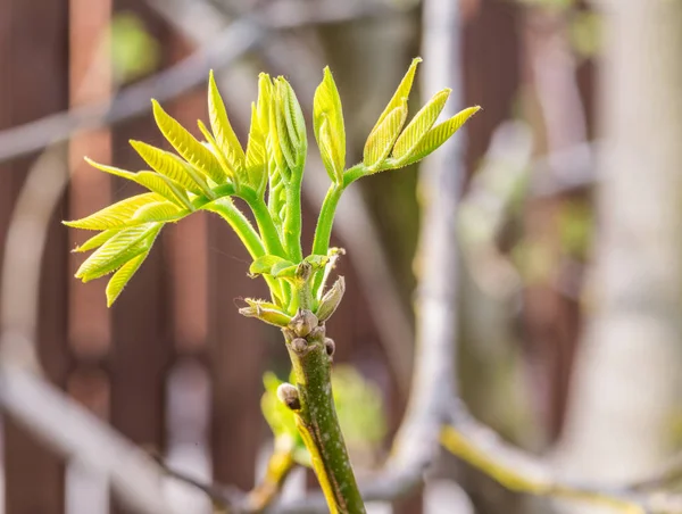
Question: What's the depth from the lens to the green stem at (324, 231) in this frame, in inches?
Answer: 11.1

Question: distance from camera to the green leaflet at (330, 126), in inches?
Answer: 11.1

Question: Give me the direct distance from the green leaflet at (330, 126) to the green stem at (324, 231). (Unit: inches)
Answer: 0.9

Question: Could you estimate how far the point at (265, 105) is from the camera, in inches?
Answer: 11.6

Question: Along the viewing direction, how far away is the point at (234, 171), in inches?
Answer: 11.1

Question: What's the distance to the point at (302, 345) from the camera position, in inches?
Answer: 10.8

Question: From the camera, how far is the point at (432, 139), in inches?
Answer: 11.2

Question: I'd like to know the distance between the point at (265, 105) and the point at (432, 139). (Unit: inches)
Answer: 1.6

